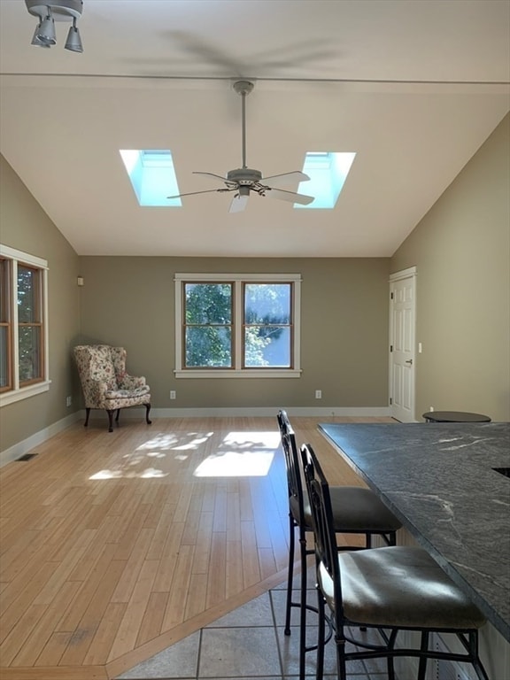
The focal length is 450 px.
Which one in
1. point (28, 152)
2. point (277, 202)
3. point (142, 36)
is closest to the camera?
point (142, 36)

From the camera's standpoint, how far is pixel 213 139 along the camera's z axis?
14.9ft

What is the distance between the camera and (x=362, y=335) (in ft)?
23.4

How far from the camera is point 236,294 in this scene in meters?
7.09

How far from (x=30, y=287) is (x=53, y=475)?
2401mm

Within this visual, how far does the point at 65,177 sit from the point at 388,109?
3.55 meters

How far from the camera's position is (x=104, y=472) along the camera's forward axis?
14.6ft

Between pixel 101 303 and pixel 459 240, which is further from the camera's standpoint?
pixel 101 303

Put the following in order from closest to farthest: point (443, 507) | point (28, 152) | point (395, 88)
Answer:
point (443, 507) < point (395, 88) < point (28, 152)

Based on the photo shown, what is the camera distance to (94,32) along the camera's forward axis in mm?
2818

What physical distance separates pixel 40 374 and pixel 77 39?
4.27 metres

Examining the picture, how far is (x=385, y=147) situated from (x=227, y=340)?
3.67 meters

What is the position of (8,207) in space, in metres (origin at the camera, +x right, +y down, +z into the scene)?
(-2.62, -1.41, 4.79)

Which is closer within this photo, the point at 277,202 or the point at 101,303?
the point at 277,202

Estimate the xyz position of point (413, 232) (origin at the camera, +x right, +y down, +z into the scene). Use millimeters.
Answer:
(2181, -1484, 6219)

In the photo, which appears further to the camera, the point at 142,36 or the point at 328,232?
the point at 328,232

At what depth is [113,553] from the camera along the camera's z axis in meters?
2.87

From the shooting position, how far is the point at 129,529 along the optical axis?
3227 mm

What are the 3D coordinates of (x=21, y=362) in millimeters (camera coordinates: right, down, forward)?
(-2686, 260, 5188)

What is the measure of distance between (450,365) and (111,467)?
3.84m

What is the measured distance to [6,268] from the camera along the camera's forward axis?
476 centimetres

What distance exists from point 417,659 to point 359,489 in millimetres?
636

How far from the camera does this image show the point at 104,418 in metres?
6.92
